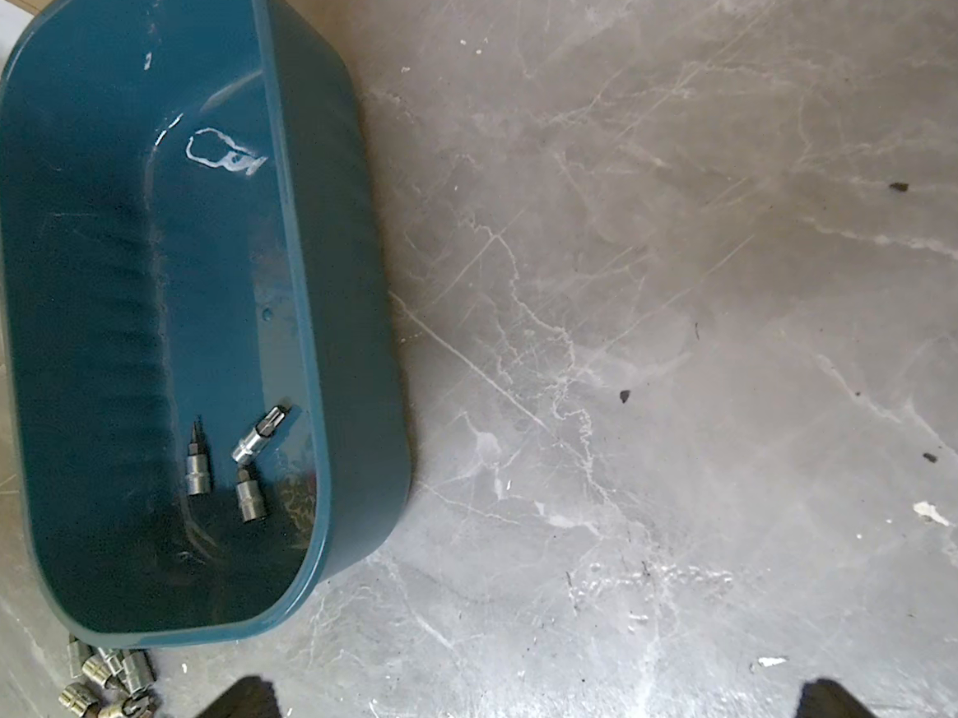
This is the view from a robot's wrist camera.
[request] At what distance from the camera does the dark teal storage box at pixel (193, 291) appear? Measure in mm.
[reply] 288 millimetres
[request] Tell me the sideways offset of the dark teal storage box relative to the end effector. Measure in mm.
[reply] left by 173 millimetres
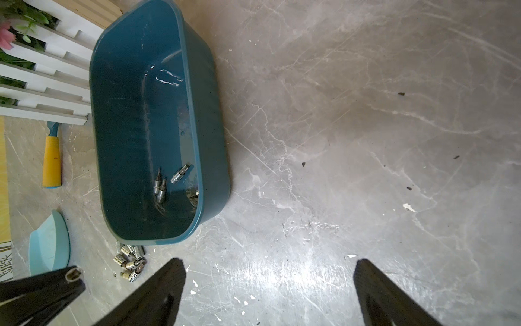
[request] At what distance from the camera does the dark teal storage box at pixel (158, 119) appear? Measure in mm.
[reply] 282 millimetres
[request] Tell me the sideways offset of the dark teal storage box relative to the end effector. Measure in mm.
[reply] left by 167 millimetres
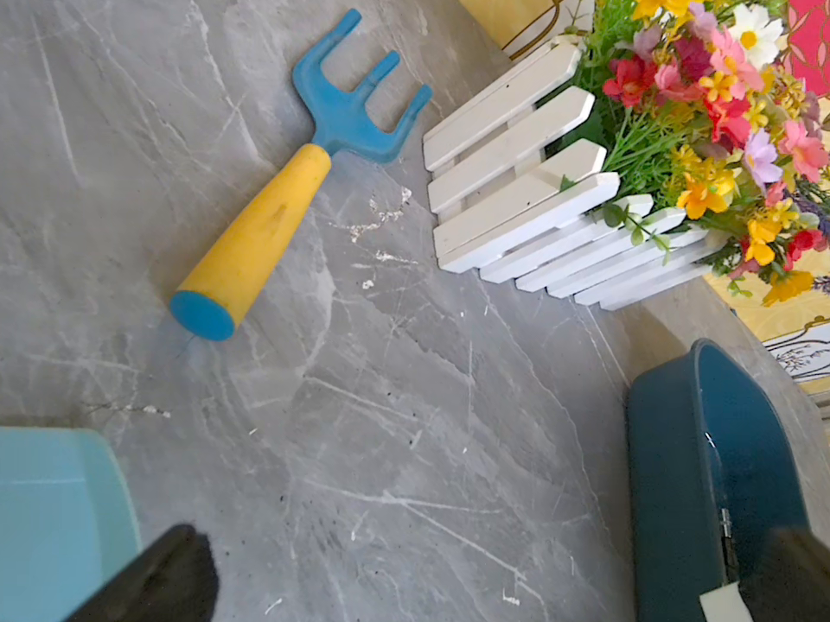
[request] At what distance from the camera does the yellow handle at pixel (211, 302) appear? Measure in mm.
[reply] 209 millimetres
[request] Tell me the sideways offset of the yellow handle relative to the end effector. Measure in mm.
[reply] left by 97 millimetres
